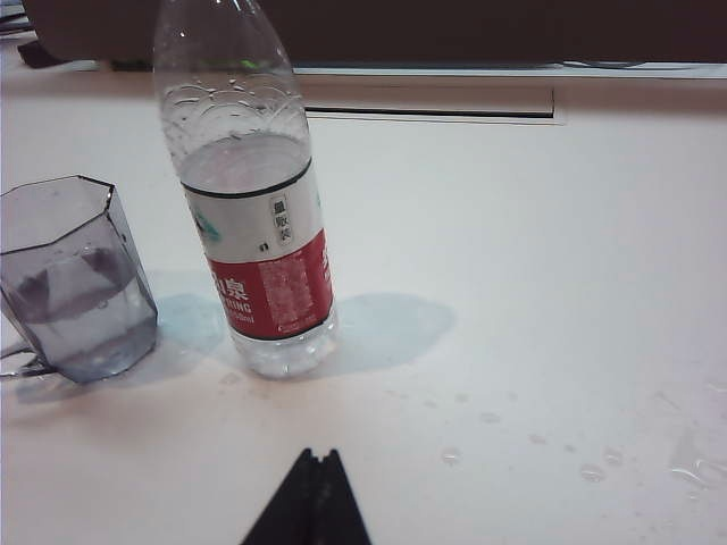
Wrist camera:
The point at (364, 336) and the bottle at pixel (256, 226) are 12.0 centimetres apart.
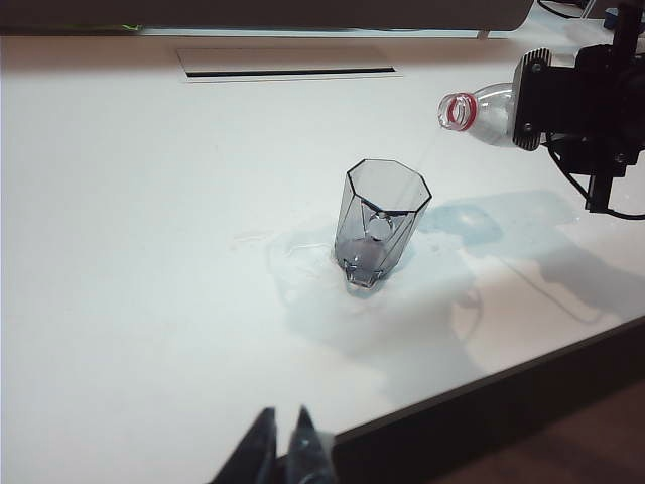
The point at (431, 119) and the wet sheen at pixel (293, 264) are 40.5 centimetres apart.
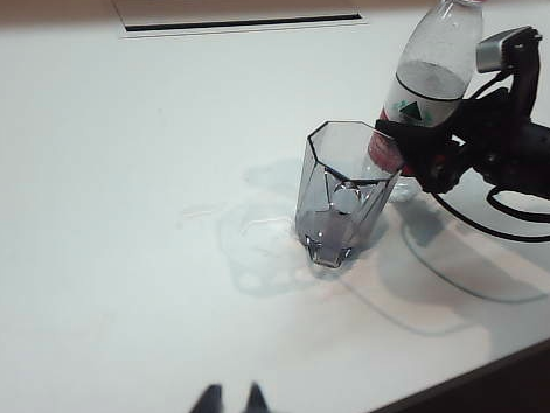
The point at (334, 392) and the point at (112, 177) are 28.5 centimetres apart.
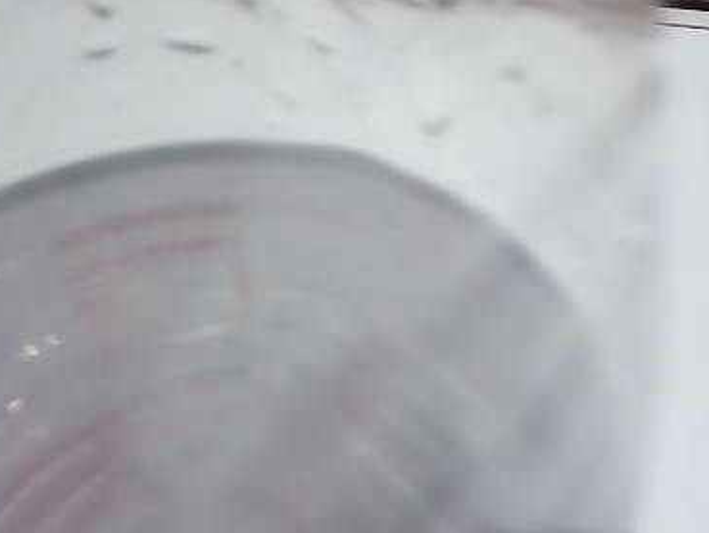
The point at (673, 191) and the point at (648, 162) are 1.9 centimetres apart.
